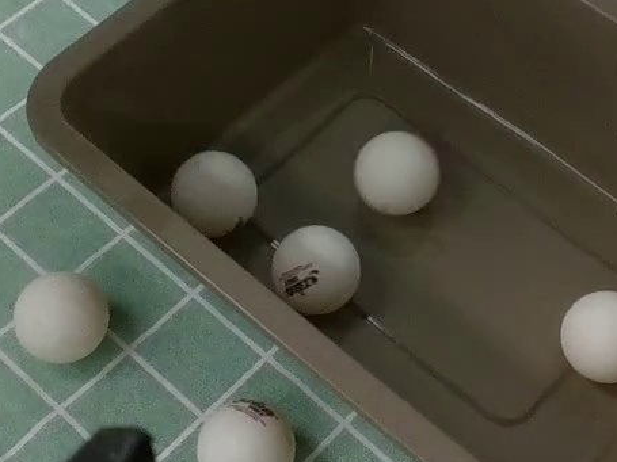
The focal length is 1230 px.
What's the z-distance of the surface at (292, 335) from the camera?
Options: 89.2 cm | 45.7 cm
45.7 cm

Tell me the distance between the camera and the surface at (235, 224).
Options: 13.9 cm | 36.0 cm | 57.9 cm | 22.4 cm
57.9 cm

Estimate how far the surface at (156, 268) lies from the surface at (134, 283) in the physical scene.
1.2 cm.

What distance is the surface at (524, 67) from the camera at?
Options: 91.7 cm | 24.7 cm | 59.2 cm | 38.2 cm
59.2 cm

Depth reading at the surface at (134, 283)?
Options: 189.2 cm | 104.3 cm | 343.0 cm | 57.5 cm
57.5 cm

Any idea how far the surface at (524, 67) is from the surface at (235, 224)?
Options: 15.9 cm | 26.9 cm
15.9 cm

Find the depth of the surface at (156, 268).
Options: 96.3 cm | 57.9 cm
57.9 cm

